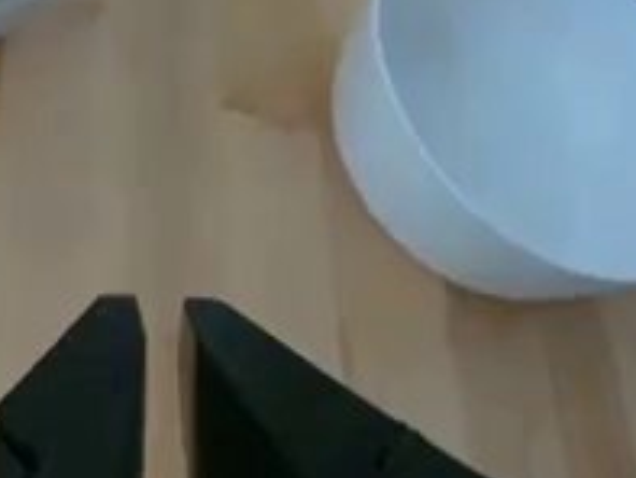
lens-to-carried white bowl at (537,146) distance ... 0.475 m
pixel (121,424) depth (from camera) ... 0.075 m
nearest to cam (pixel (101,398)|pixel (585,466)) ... pixel (101,398)
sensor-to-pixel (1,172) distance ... 0.342 m
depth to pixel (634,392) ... 0.452 m
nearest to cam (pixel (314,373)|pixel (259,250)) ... pixel (314,373)
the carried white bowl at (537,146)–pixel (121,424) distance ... 0.416 m
